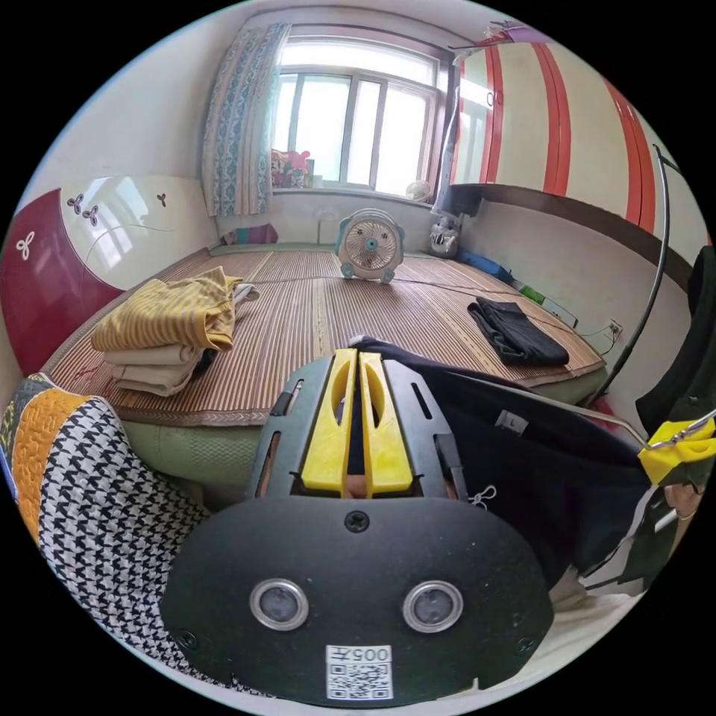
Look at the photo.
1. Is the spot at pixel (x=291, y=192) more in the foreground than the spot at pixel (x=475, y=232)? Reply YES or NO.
YES
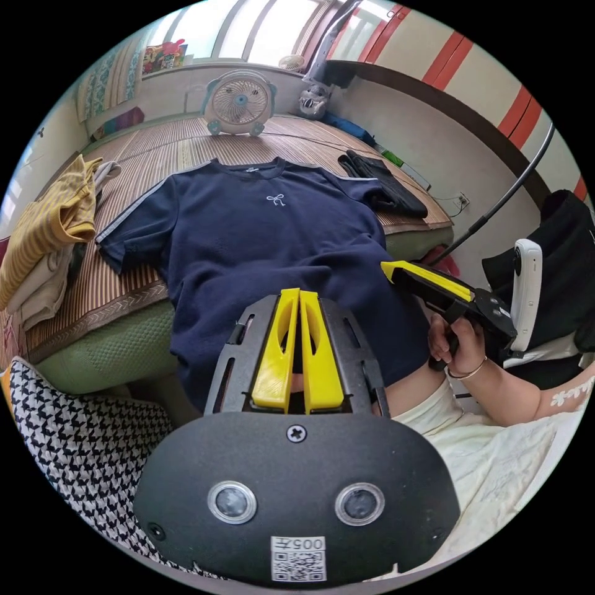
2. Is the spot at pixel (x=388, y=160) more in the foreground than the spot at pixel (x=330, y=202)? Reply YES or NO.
NO
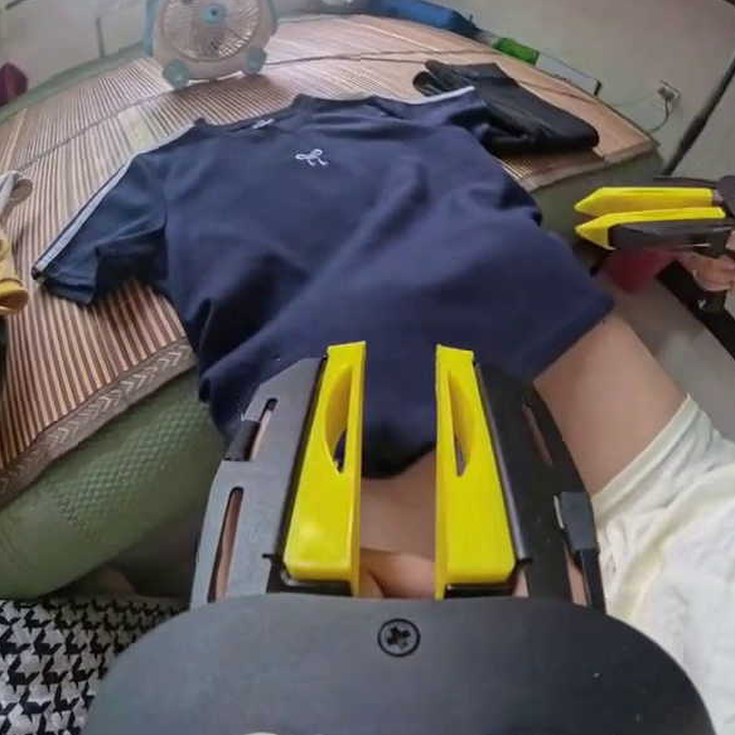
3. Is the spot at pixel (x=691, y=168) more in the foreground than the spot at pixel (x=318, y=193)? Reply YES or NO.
NO
